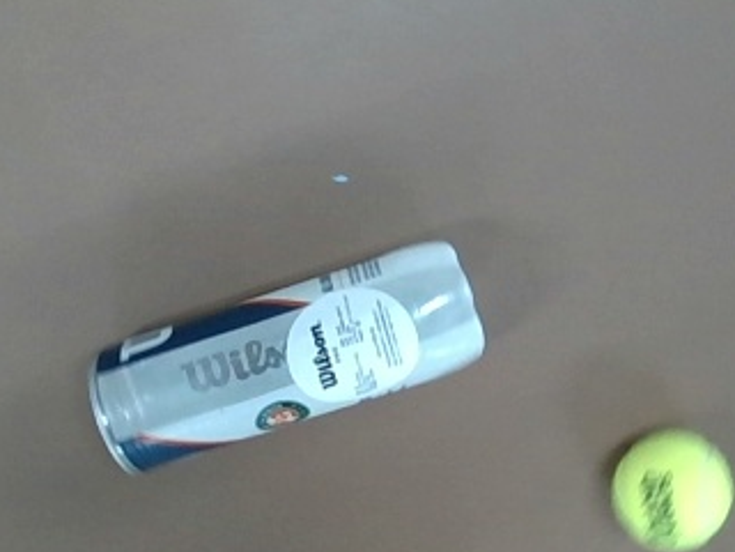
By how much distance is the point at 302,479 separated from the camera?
0.563 m

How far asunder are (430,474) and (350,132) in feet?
0.727

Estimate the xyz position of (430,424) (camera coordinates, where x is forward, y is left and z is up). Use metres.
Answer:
(0.558, -0.040, -0.094)

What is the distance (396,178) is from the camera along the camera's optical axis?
52.2cm

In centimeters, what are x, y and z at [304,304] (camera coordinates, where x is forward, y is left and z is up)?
(47.6, 3.4, -1.6)

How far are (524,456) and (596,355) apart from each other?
0.260 feet

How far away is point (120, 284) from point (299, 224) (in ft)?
0.369

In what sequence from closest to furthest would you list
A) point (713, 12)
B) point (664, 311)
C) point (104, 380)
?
point (104, 380)
point (713, 12)
point (664, 311)

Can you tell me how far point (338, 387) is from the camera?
47.3 centimetres

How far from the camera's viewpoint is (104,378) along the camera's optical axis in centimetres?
47.4

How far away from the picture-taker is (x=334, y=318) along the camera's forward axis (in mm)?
469

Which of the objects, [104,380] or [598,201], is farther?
[598,201]

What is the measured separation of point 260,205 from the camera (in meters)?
0.522

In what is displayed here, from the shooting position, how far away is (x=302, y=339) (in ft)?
1.538

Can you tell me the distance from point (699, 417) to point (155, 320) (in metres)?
0.348

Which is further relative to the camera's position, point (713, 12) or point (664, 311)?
point (664, 311)

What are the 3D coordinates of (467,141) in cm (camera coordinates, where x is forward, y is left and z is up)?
(51.9, -5.8, 7.7)

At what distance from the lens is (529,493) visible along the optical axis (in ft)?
1.877

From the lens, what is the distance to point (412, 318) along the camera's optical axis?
468 mm

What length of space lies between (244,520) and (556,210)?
0.909 feet

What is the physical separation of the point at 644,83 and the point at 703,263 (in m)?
0.116

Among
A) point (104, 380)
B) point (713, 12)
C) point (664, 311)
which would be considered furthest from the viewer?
point (664, 311)

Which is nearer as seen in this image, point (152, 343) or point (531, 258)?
point (152, 343)
